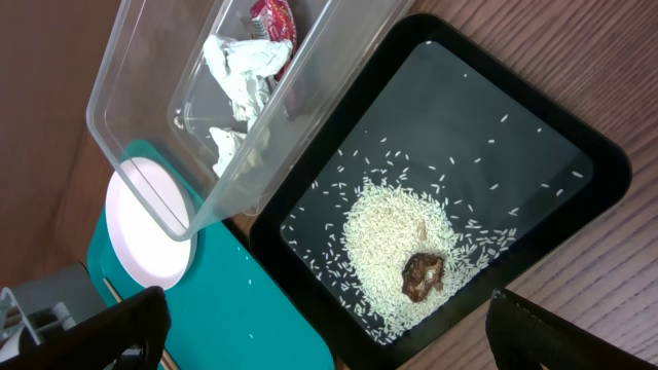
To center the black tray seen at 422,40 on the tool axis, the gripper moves 78 mm to the right and 65 mm up.
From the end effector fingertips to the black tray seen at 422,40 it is 250 mm.
